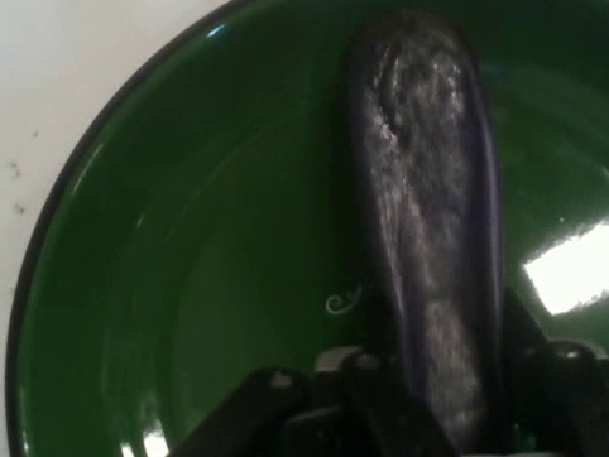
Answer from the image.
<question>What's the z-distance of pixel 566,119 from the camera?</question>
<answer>0.23 m</answer>
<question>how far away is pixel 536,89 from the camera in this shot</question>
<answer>0.23 m</answer>
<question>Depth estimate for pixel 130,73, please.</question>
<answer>0.26 m</answer>
